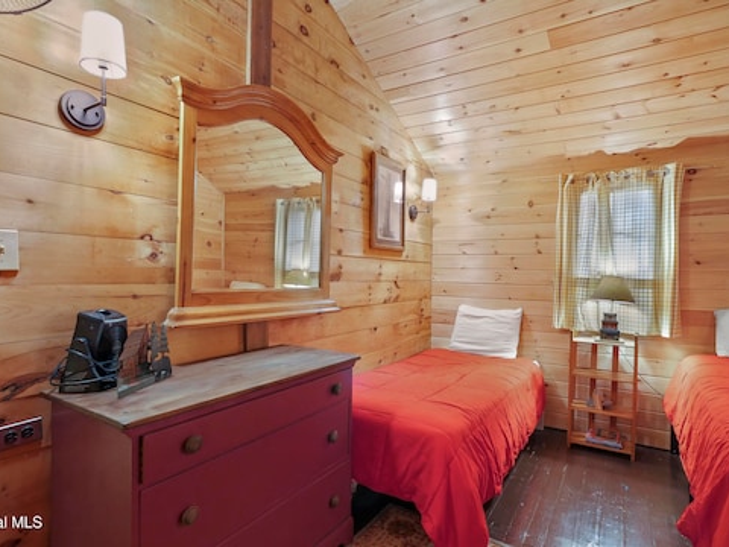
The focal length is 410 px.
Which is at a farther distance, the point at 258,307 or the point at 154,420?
the point at 258,307

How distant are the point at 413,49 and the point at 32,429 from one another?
2458 mm

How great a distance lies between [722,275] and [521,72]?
186 centimetres

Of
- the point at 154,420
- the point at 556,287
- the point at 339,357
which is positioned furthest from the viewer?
the point at 556,287

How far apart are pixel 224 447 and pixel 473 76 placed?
2377 mm

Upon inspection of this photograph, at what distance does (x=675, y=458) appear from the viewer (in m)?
2.48

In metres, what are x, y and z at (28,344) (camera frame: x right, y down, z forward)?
(-0.94, 0.20, 1.24)

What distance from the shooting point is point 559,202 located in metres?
2.91

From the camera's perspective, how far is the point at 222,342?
175 centimetres

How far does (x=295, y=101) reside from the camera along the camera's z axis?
206 cm

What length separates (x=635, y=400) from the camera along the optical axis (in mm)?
2451

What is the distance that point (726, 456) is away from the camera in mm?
1275

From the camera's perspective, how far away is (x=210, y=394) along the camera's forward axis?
121 cm

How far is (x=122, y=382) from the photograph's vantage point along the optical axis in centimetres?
121

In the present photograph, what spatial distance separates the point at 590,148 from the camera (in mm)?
2760

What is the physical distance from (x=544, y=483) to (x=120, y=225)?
2.40 meters

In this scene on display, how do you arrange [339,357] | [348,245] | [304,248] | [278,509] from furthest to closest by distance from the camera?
[348,245]
[304,248]
[339,357]
[278,509]

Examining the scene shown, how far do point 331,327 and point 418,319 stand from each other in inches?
44.8

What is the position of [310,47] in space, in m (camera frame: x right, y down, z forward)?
(-0.27, -1.17, 2.16)

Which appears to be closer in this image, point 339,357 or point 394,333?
point 339,357

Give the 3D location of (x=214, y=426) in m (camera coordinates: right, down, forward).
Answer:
(-0.42, 0.43, 1.20)

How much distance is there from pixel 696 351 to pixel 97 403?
324cm

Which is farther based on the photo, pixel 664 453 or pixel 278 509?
pixel 664 453
